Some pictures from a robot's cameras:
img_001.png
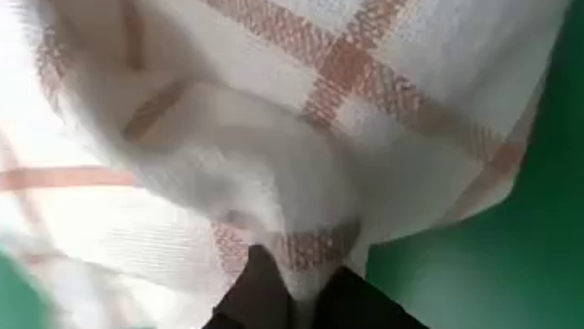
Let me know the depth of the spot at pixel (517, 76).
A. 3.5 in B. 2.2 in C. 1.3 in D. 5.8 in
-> D
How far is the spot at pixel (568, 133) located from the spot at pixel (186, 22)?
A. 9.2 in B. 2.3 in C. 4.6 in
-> C
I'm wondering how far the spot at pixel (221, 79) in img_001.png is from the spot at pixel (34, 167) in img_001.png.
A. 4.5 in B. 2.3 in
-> B
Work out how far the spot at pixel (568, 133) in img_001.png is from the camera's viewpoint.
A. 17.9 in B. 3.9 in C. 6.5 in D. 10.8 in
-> C
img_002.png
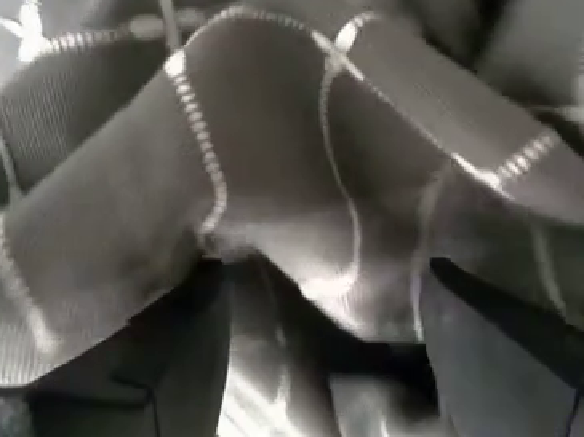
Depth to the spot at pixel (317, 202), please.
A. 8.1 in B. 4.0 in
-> B
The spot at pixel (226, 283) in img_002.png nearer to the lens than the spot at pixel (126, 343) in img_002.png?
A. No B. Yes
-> A
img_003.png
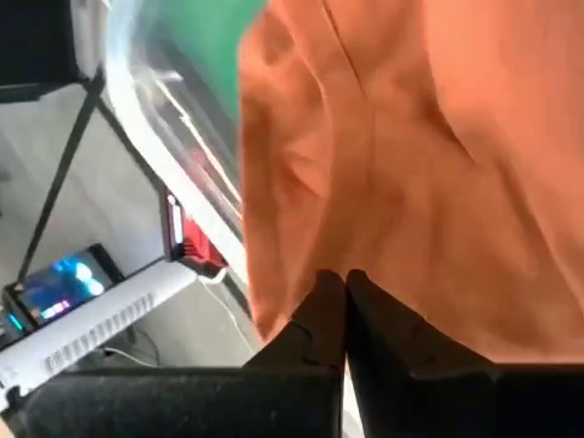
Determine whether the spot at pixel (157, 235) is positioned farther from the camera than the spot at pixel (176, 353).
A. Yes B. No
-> B
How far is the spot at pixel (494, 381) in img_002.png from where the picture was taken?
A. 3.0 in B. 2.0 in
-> A
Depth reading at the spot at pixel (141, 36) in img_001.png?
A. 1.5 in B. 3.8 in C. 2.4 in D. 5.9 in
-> D
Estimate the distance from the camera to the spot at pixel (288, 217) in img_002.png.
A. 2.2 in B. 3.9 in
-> B
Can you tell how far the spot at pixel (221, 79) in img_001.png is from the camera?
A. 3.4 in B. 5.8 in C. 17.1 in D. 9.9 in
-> B
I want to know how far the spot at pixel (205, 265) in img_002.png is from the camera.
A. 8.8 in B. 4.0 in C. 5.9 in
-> B
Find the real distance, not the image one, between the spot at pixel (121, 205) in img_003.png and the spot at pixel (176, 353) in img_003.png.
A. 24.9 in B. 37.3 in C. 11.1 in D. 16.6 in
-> B
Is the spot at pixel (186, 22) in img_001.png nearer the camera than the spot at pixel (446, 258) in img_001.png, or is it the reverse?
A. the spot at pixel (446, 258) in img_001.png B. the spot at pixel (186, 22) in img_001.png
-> B
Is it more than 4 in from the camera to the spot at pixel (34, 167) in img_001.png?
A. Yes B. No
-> A
